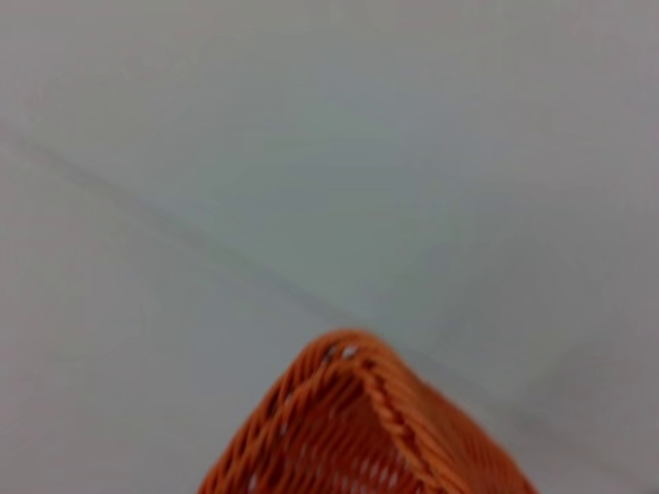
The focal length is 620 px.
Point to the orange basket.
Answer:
[360,433]

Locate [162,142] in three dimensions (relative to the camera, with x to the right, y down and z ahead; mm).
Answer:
(-110, -67, 395)

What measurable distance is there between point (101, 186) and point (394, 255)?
199 millimetres

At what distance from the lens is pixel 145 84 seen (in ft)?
1.247

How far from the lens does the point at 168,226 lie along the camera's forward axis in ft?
1.380

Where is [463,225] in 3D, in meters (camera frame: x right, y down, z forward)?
(0.083, -0.015, 0.404)

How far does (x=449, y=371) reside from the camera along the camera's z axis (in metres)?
0.473

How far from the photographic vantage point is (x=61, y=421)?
1.618ft

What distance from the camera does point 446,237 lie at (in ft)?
1.343

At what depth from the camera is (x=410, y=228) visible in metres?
0.408

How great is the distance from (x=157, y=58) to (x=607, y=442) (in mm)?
427

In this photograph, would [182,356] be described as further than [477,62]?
Yes

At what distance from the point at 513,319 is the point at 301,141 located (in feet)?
0.649

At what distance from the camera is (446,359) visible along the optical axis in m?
0.467

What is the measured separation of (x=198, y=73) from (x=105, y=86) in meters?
0.060

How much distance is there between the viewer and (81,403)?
48.6cm
